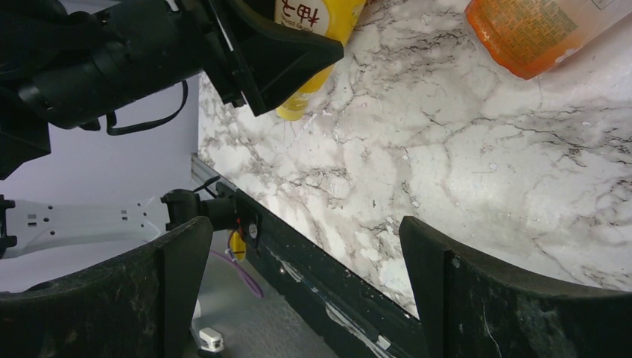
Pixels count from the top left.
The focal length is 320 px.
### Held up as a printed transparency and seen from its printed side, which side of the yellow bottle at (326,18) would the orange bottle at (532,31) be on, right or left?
Right

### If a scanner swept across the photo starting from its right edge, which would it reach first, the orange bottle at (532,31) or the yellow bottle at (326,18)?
The orange bottle

